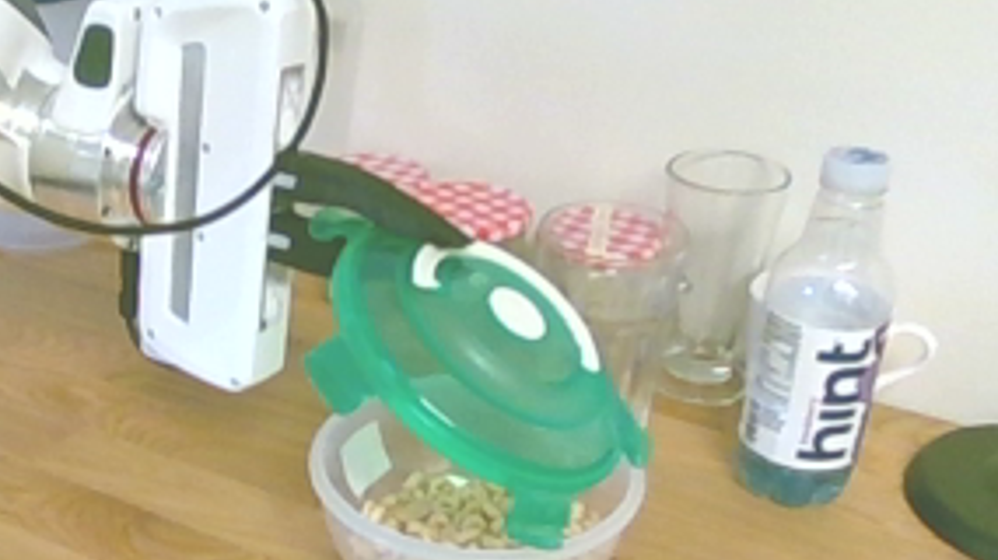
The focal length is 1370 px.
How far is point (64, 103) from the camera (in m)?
0.678
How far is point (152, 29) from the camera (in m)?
0.651
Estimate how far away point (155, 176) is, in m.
0.678
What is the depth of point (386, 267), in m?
0.645
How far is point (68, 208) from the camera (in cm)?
69.3
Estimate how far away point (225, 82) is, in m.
0.649
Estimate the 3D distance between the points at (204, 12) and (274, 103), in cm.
5.3
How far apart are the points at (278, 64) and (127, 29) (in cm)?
7.7
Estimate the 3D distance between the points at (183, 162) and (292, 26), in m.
0.090
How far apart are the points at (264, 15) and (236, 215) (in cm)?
9.8
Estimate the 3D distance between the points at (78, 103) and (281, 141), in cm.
10.2
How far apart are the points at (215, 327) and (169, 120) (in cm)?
10.6
